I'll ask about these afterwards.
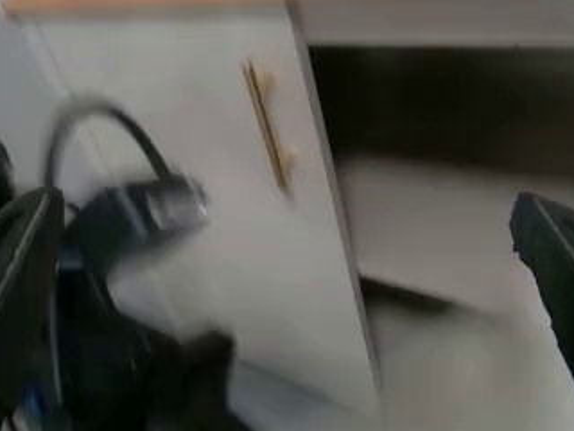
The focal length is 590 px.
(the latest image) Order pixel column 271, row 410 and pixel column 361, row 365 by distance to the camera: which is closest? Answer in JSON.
{"result": "pixel column 361, row 365"}
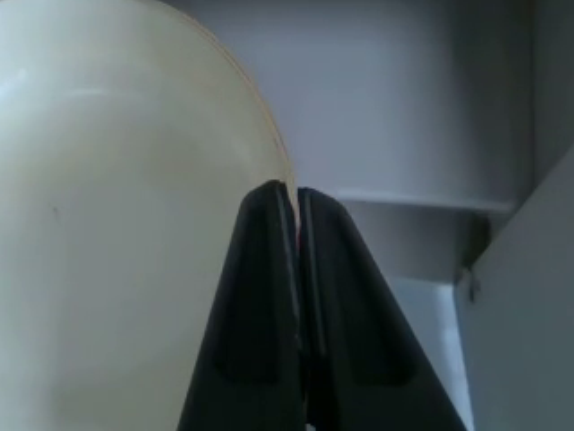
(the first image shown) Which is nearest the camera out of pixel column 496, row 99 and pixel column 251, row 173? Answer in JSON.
{"result": "pixel column 251, row 173"}
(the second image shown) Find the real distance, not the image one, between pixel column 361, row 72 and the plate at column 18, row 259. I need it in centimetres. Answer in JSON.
{"result_cm": 47.0}
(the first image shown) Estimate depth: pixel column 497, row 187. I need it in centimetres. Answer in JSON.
{"result_cm": 73.6}
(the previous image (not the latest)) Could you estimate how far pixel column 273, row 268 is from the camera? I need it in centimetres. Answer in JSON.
{"result_cm": 80.4}
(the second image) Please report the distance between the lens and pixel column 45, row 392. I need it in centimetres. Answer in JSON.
{"result_cm": 15.3}
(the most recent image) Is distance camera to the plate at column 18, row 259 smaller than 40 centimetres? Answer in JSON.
{"result": true}
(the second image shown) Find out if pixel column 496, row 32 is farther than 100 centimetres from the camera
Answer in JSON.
{"result": false}
